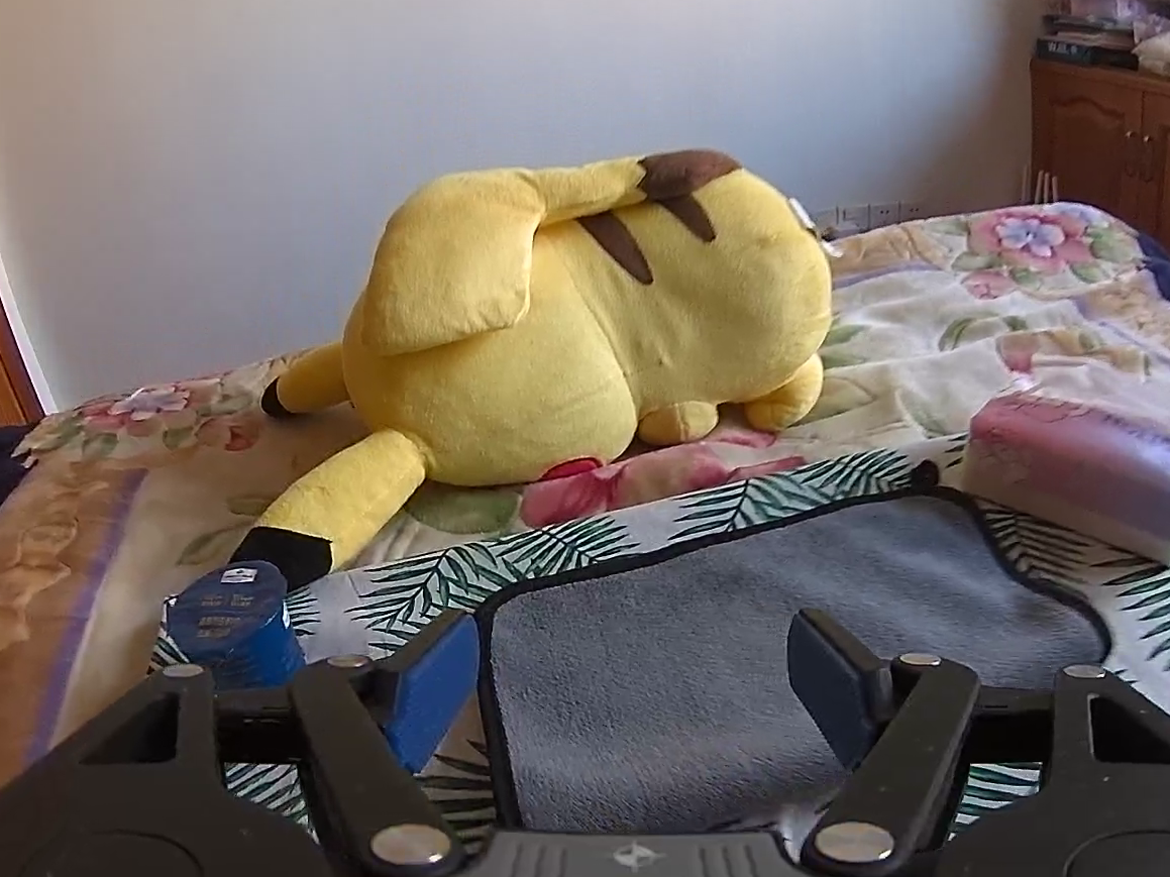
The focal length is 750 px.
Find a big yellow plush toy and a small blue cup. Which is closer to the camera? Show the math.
Big yellow plush toy: at (592, 337), depth ≈ 52.2 cm
Small blue cup: at (233, 625), depth ≈ 31.5 cm
Depths: 31.5 < 52.2
Closer: small blue cup
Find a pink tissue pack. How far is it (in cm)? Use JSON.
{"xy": [1086, 473], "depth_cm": 38.2}
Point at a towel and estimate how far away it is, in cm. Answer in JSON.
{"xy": [763, 640], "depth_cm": 35.4}
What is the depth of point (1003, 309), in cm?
72.2
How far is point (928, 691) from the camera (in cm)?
8.9
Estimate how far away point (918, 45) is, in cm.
142.5
